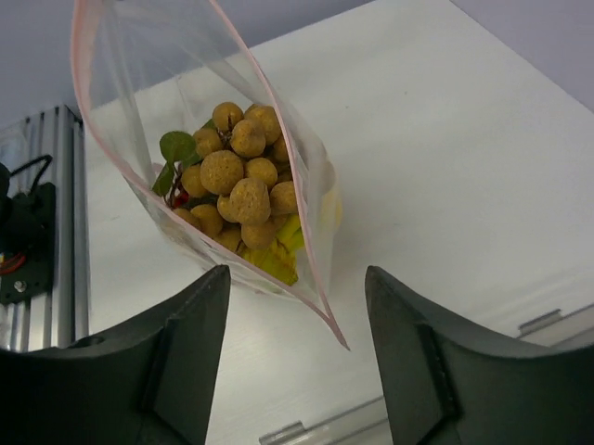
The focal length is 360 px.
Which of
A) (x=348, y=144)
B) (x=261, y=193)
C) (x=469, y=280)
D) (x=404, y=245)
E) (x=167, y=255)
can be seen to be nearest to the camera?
(x=261, y=193)

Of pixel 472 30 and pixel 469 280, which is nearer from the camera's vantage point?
pixel 469 280

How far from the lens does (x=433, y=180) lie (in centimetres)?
46.5

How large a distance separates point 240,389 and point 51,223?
0.382m

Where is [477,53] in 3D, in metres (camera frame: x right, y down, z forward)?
(0.282, -0.276, 0.574)

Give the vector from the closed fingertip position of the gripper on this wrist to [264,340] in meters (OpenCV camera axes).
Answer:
(-0.037, 0.106, 0.248)

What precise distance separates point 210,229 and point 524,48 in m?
0.564

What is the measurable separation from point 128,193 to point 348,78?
39.3 cm

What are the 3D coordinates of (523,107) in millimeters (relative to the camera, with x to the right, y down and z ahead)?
(311, -167, 501)

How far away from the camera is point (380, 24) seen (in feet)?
2.152

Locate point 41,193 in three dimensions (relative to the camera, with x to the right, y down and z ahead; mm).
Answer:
(-407, -52, 563)

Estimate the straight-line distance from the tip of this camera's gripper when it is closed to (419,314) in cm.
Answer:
6.5

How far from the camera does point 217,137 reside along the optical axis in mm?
250

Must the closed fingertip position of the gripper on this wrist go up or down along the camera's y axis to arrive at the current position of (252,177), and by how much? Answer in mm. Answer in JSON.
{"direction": "up", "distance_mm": 50}

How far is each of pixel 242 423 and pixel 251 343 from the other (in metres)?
0.078

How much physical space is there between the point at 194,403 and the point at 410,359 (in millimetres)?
61

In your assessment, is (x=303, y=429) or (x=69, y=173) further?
(x=69, y=173)

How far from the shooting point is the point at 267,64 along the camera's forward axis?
0.652m

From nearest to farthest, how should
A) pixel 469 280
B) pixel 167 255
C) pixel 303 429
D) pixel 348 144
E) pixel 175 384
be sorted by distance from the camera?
1. pixel 175 384
2. pixel 303 429
3. pixel 469 280
4. pixel 167 255
5. pixel 348 144

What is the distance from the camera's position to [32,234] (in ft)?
1.640

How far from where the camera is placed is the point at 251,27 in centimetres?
70.7

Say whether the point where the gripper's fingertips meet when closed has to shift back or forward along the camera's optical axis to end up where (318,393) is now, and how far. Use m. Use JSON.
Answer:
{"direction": "forward", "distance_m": 0.211}

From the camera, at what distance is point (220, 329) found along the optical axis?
133 millimetres

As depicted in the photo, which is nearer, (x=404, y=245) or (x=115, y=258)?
(x=404, y=245)

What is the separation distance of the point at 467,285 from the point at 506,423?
368mm

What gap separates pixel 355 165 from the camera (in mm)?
499

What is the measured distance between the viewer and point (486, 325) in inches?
14.42
